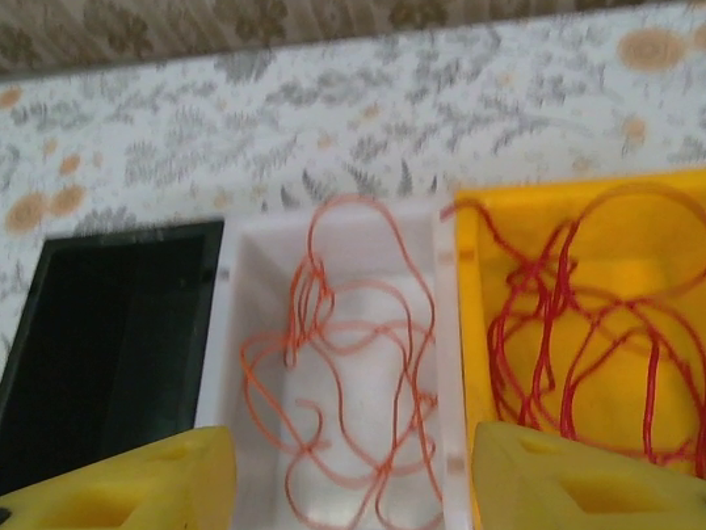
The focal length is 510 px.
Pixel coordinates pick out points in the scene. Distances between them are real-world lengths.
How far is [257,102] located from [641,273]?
0.303m

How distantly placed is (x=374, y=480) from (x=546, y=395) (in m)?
0.100

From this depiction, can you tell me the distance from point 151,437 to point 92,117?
30.3cm

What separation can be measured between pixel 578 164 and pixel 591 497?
0.288m

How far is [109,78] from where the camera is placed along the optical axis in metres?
0.476

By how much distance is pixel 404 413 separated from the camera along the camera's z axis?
0.285 m

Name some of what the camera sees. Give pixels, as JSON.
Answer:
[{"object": "red wires", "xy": [541, 307]}, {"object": "orange wires", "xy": [302, 312]}]

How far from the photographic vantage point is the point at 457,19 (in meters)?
0.403

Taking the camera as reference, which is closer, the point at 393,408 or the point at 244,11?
the point at 393,408

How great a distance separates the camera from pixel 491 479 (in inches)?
3.32

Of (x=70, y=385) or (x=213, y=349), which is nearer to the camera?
(x=213, y=349)

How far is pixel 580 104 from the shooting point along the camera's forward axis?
33.9 cm

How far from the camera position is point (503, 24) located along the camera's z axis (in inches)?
15.09

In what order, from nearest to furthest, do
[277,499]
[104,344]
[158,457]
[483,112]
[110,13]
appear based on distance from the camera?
[158,457]
[277,499]
[104,344]
[483,112]
[110,13]

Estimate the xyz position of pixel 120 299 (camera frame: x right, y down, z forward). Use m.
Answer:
(-0.156, 0.023, 0.340)

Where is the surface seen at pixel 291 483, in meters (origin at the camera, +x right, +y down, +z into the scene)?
(-0.034, 0.120, 0.284)

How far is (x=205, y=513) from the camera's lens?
7.8 centimetres

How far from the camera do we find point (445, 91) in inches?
14.59
